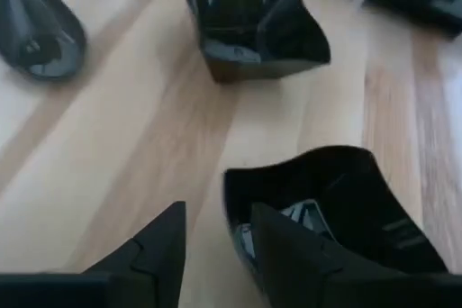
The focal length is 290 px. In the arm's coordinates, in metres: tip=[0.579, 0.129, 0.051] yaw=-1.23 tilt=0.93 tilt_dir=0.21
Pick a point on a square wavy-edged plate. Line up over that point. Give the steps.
Square wavy-edged plate: at (345, 212)
Where the gripper would land: (198, 248)
Gap right in the picture ≈ 0.070 m
Gap up in the picture ≈ 0.015 m
Picture right, in the arm's axes = (cos(yaw), sin(yaw)) = (cos(-1.23), sin(-1.23)) = (0.334, -0.942)
Picture up, in the arm's axes = (-sin(yaw), cos(yaw)) = (0.942, 0.334)
Move = gap right × picture right + gap up × picture up = 0.070 × (0.334, -0.942) + 0.015 × (0.942, 0.334) = (0.038, -0.061) m
Target = tip + move = (0.579, 0.129) + (0.038, -0.061) = (0.617, 0.068) m
Distance to move = √(0.038² + (-0.061)²) = 0.072 m
Lined up to begin with (within 0.02 m)? 0.072 ≥ 0.02, so no
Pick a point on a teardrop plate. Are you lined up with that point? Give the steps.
Teardrop plate: at (38, 36)
Where the gripper would land: (198, 248)
Gap right in the picture ≈ -0.098 m
Gap up in the picture ≈ 0.112 m
Picture right, in the arm's axes = (cos(yaw), sin(yaw)) = (cos(-1.23), sin(-1.23)) = (0.334, -0.942)
Picture up, in the arm's axes = (-sin(yaw), cos(yaw)) = (0.942, 0.334)
Move = gap right × picture right + gap up × picture up = -0.098 × (0.334, -0.942) + 0.112 × (0.942, 0.334) = (0.073, 0.130) m
Target = tip + move = (0.579, 0.129) + (0.073, 0.130) = (0.652, 0.259) m
Distance to move = √(0.073² + 0.130²) = 0.149 m
Lined up (within 0.02 m)? 0.149 ≥ 0.02, so no
